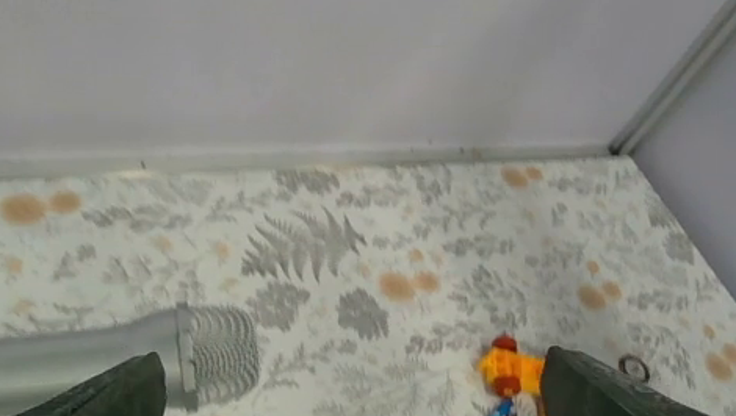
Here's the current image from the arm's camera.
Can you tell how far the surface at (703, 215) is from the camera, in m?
0.992 m
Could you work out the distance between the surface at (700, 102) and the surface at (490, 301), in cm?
47.9 cm
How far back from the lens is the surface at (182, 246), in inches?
27.0 in
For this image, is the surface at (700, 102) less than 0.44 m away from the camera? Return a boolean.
false
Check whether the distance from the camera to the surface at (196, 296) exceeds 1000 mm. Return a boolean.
false
